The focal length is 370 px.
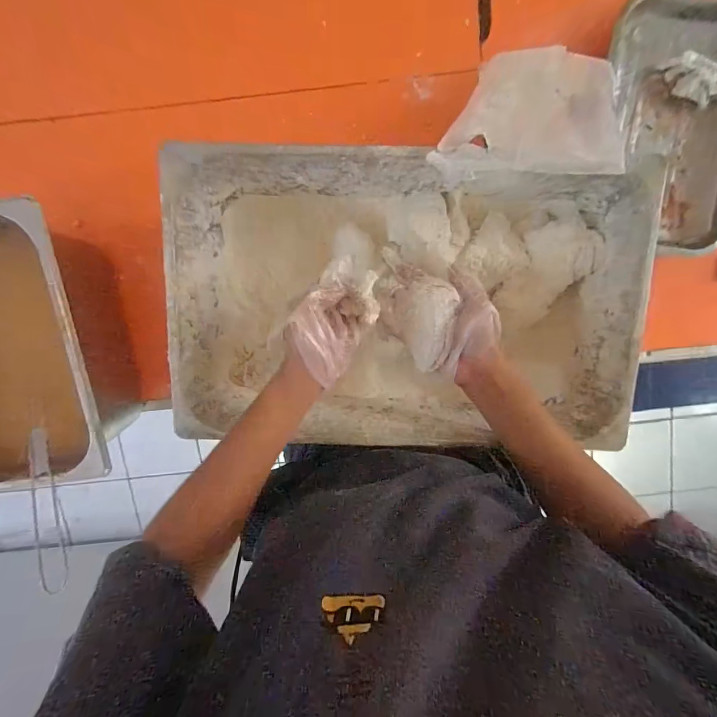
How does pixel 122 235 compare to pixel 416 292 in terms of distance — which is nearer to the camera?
pixel 416 292

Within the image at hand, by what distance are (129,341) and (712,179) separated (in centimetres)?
85.5

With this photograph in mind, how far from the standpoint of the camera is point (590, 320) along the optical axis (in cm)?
47.0

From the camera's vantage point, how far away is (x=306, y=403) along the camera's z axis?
0.39 m

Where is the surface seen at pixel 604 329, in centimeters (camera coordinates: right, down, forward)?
(29.3, -3.5, 44.5)

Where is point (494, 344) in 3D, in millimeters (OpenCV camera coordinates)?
(148, -15, 408)

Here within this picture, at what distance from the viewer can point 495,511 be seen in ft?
1.04

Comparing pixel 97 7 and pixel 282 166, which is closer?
pixel 282 166

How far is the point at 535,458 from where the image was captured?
400 mm

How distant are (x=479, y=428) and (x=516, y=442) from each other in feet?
0.16

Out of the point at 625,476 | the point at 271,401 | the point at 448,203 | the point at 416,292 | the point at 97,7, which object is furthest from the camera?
the point at 625,476

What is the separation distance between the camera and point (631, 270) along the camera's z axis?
1.365 ft

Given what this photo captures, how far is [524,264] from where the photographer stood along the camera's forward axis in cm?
47.2

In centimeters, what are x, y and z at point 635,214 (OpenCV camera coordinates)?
(29.9, -15.6, 40.4)

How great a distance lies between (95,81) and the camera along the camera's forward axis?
1.763 feet

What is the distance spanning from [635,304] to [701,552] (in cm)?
24.2

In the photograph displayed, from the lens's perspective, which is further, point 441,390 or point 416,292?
point 441,390

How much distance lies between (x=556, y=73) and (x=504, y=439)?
1.333 feet

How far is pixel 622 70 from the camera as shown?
0.49 meters

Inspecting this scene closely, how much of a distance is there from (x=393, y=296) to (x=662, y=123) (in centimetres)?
44.8

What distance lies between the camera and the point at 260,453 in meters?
0.37

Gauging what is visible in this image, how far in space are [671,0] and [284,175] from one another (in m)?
0.51

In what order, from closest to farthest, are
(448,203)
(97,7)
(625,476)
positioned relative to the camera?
(448,203)
(97,7)
(625,476)
